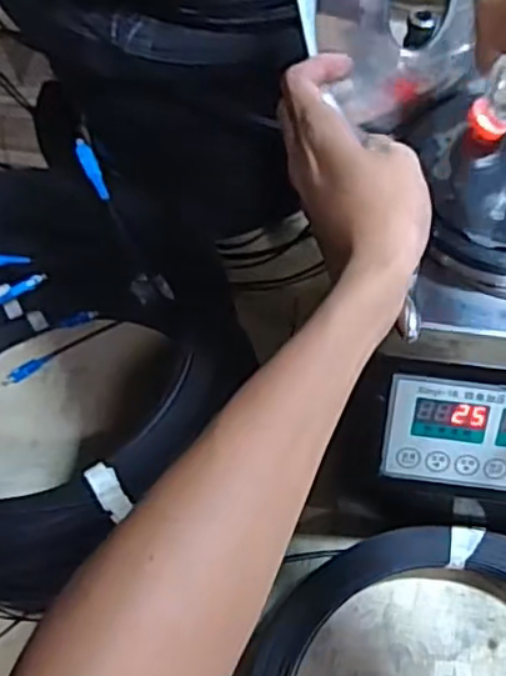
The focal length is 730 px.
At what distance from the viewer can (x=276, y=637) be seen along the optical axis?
1.776ft

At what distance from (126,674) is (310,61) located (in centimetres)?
35.4

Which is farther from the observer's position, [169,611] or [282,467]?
[282,467]

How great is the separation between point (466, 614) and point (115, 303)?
0.414 m

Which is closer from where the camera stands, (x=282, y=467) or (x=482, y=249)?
(x=282, y=467)

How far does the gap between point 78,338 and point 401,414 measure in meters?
0.376

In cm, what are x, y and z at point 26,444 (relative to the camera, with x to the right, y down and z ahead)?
(-20.4, 10.2, 69.6)

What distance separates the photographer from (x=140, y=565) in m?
0.267

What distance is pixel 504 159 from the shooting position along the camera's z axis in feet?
1.679

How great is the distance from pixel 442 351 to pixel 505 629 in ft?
0.879

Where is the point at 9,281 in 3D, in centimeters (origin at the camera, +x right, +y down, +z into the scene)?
(-20.5, -4.2, 68.4)

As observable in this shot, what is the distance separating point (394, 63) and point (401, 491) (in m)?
0.331

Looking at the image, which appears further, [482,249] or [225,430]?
[482,249]

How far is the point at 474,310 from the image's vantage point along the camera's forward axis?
1.553 feet

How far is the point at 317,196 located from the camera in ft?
1.387

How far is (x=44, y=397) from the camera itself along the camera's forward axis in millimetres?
725

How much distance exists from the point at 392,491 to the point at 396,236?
0.963ft

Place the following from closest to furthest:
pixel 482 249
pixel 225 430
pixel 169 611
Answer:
1. pixel 169 611
2. pixel 225 430
3. pixel 482 249

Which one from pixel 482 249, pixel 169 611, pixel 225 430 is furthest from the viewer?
pixel 482 249

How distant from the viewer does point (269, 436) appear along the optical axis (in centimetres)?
31.9

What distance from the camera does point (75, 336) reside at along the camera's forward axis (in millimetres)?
766

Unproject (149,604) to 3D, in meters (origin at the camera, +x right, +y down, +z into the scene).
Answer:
(-0.038, 0.097, 0.259)

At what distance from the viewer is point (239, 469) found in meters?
0.304
